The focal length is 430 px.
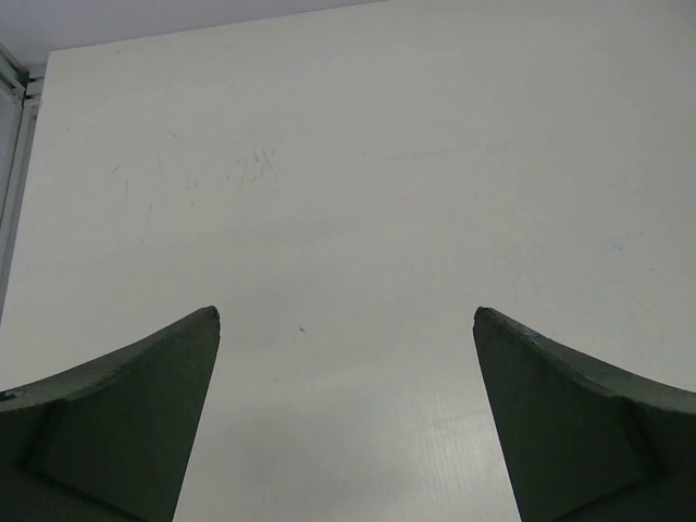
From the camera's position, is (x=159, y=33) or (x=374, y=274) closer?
(x=374, y=274)

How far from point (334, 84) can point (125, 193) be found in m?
0.267

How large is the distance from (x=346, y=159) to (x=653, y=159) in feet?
1.059

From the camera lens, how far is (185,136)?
48.5cm

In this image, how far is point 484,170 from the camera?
0.448 meters

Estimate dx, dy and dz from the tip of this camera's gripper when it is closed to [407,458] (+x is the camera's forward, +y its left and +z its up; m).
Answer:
(0.196, -0.048, -0.138)

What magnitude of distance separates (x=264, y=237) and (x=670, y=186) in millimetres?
416

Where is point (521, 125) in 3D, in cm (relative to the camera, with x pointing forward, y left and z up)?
(46.8, -18.9, 15.7)

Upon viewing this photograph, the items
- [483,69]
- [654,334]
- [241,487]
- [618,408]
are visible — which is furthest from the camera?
[483,69]

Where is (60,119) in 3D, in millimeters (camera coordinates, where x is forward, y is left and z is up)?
(505, 347, 178)

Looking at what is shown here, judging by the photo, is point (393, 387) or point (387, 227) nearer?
point (393, 387)

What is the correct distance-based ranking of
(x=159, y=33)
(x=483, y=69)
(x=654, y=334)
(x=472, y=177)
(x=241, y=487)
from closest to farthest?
(x=241, y=487) < (x=654, y=334) < (x=472, y=177) < (x=483, y=69) < (x=159, y=33)

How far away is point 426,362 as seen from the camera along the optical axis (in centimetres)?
37.4

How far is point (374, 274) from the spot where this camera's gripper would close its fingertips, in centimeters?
26.0

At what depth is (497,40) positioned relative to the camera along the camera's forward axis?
20.44 inches

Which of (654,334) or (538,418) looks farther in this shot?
(654,334)

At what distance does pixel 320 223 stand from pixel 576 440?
1.203 ft

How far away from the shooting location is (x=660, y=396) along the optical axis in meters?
0.073

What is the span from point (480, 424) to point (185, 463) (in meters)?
0.289

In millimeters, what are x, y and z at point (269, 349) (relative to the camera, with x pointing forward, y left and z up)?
(386, 73, -74)

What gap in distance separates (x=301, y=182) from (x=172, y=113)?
7.41 inches

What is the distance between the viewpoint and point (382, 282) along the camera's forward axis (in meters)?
0.405

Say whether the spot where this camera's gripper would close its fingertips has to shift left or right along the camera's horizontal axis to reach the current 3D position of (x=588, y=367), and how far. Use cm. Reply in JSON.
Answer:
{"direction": "right", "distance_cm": 5.3}

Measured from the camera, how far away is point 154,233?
0.438 m

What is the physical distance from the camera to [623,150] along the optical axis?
449mm

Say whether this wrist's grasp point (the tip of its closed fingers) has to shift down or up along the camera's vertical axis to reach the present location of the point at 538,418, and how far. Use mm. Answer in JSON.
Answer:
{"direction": "down", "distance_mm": 18}

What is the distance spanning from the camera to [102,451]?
80 millimetres
